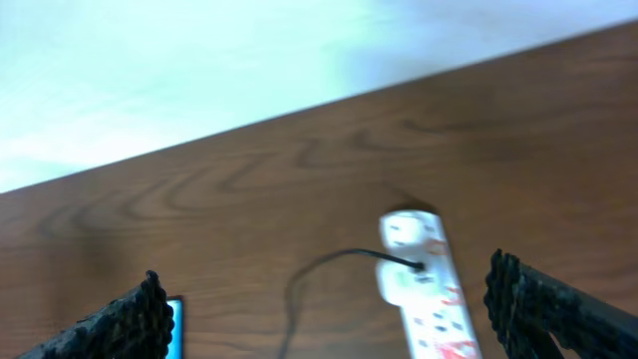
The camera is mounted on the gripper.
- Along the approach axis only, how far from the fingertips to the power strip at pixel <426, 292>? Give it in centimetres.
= 19.0
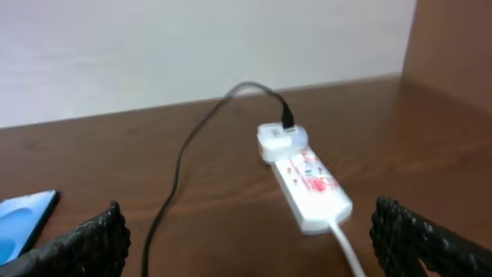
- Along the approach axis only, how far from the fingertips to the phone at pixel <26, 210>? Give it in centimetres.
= 18.5
